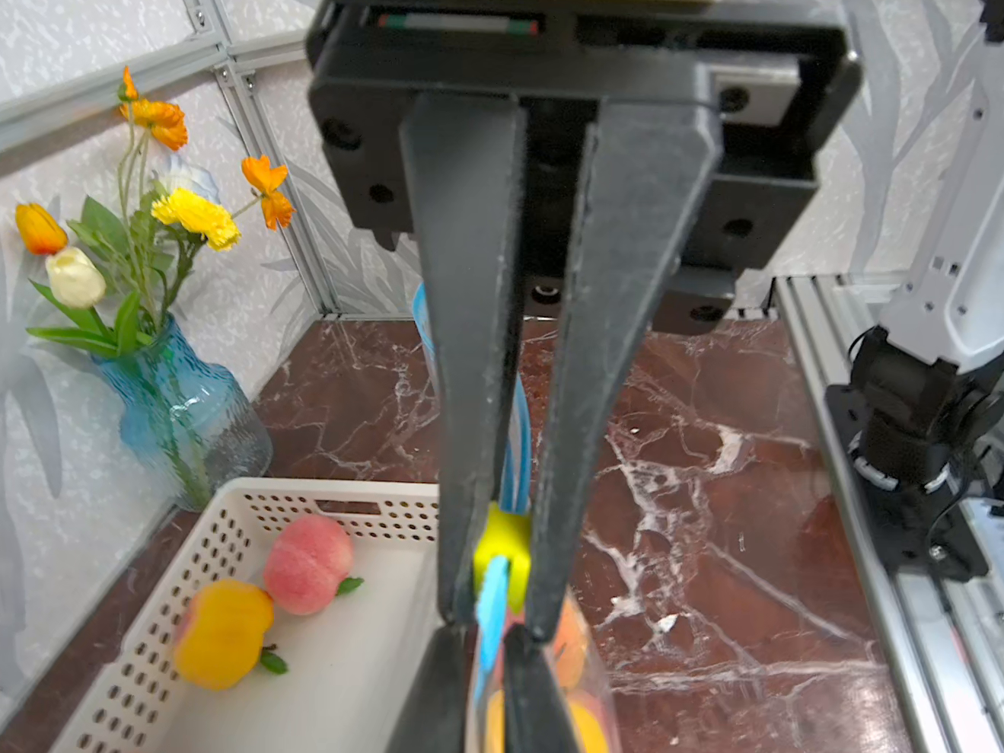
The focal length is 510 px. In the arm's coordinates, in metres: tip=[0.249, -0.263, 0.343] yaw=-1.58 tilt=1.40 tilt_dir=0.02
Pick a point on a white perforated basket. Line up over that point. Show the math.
White perforated basket: pixel (276, 745)
Going straight down, the gripper lands at: (485, 650)
Offset right in the picture ≈ -0.229 m
Offset up in the picture ≈ 0.104 m, ignoring height (the point only appears below the landing spot because of the viewpoint)
Picture right, in the arm's axes = (cos(yaw), sin(yaw)) = (cos(-1.58), sin(-1.58)) = (-0.009, -1.000)
Picture up, in the arm's axes = (-sin(yaw), cos(yaw)) = (1.000, -0.009)
Move = offset right × picture right + offset up × picture up = -0.229 × (-0.009, -1.000) + 0.104 × (1.000, -0.009) = (0.106, 0.228) m
New position = tip + move = (0.249, -0.263) + (0.106, 0.228) = (0.355, -0.035) m
Length of the move = √(0.106² + 0.228²) = 0.251 m
Lined up before moving (within 0.02 m)? 0.251 ≥ 0.02, so no
